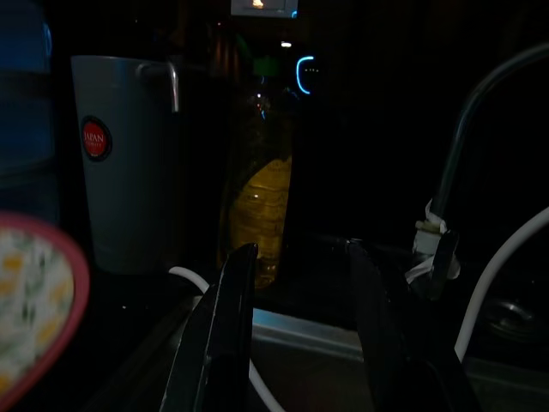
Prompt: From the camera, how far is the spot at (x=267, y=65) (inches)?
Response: About 14.4 in.

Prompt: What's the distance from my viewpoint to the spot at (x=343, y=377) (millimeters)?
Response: The spot at (x=343, y=377) sits about 364 mm away.

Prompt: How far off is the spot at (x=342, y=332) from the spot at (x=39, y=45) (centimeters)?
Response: Approximately 50.1 cm.

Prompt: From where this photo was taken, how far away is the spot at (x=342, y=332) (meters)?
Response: It's roughly 0.376 m from the lens.

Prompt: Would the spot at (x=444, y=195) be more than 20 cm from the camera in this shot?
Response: Yes

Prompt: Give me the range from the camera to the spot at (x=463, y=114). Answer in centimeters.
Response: About 33.6 cm.

